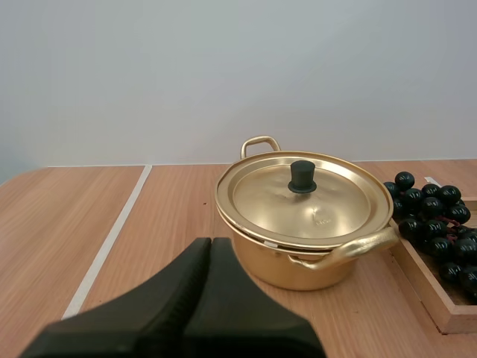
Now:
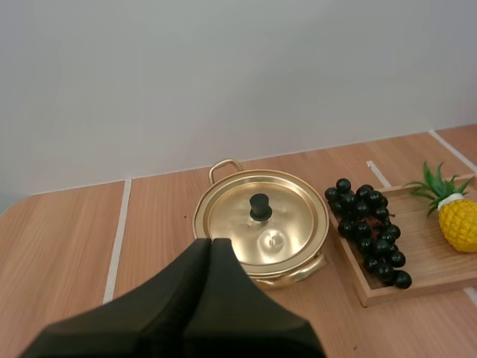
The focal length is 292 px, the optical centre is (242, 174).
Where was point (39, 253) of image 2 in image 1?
[32, 217]
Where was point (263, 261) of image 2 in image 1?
[302, 235]
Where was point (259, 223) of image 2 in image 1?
[299, 195]
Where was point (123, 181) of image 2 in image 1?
[143, 166]
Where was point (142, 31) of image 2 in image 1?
out of view
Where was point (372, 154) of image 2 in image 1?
[431, 172]
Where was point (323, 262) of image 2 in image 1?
[393, 236]
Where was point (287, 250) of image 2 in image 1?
[334, 228]
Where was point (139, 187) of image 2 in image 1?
[158, 173]
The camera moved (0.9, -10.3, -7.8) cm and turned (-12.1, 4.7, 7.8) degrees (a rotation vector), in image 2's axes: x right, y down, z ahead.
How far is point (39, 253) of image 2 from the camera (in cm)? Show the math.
Same point in image 1: (32, 217)
Lens distortion: small
Corrected for the turn = (32, 217) rotated by (12.1, -4.7, -7.8) degrees = (2, 187)
Parallax in y = 187 - 253 = -66 px
Pixels from centre = 187 - 174 = 13 px
Depth = (focal length * move down - pixels from centre * move ahead) / parallax = (292 * (-10.3) - 13 * (-7.8)) / (-66) = (-3007.6 - (-101.4)) / (-66) = -2906.2 / (-66) = 44.0 cm
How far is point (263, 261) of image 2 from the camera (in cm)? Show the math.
Same point in image 1: (302, 235)
Lens distortion: small
Corrected for the turn = (302, 235) rotated by (12.1, -4.7, -7.8) degrees = (280, 165)
Parallax in y = 165 - 261 = -96 px
Pixels from centre = 165 - 174 = -9 px
Depth = (focal length * move down - pixels from centre * move ahead) / parallax = (292 * (-10.3) - (-9) * (-7.8)) / (-96) = (-3007.6 - 70.2) / (-96) = -3077.8 / (-96) = 32.1 cm
